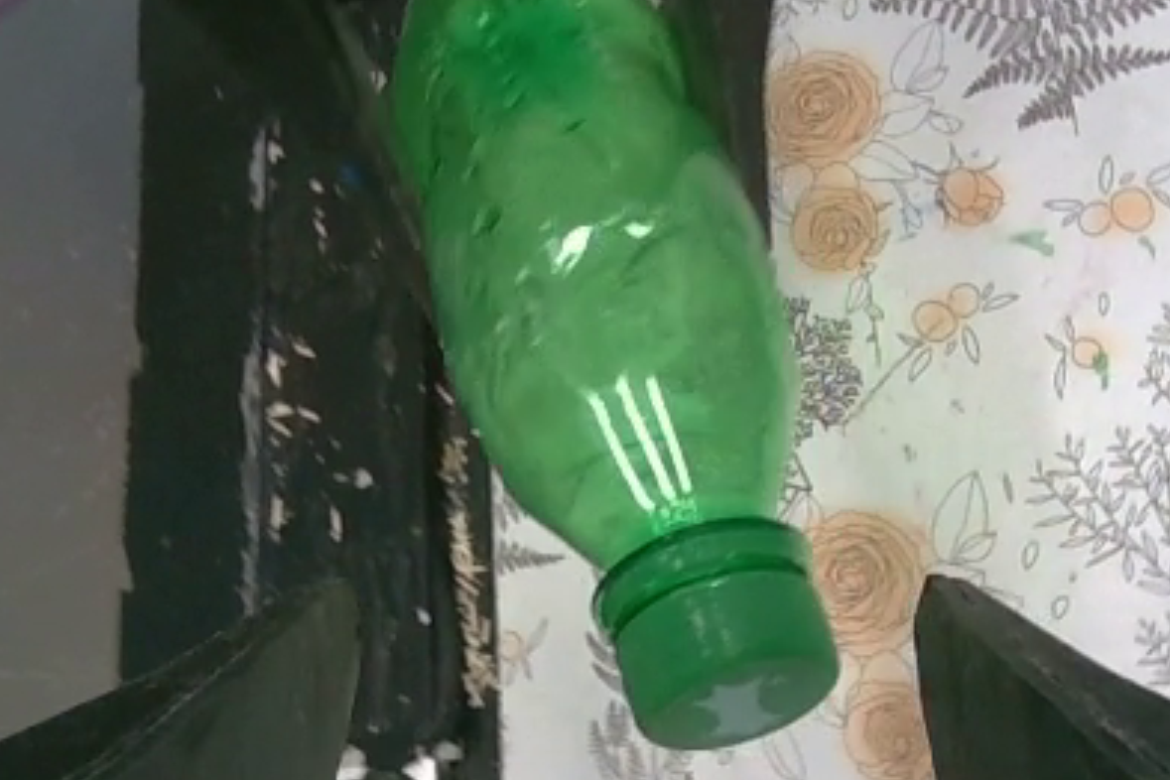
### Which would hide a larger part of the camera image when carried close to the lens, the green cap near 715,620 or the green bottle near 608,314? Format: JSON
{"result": "the green bottle"}

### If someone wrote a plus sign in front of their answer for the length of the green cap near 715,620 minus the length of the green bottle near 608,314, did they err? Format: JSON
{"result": "yes"}

